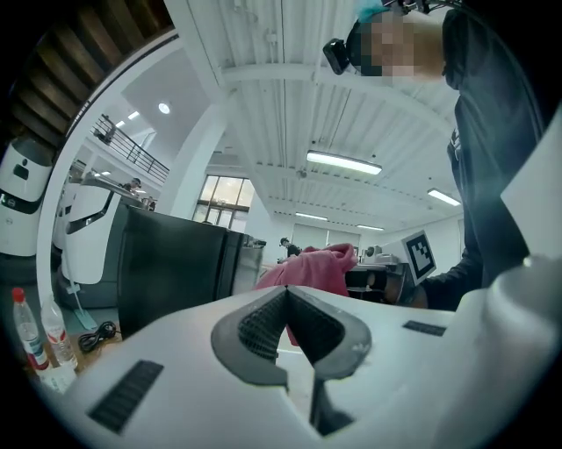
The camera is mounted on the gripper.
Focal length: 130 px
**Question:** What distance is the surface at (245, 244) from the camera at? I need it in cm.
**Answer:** around 26.9 cm

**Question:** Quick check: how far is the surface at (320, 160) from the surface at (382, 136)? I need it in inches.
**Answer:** around 39.7 in

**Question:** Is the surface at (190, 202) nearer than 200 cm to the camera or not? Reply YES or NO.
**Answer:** YES

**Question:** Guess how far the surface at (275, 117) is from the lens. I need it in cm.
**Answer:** around 162.2 cm

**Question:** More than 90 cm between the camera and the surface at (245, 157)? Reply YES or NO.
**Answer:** YES

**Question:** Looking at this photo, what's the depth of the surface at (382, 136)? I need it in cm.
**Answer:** around 145.2 cm

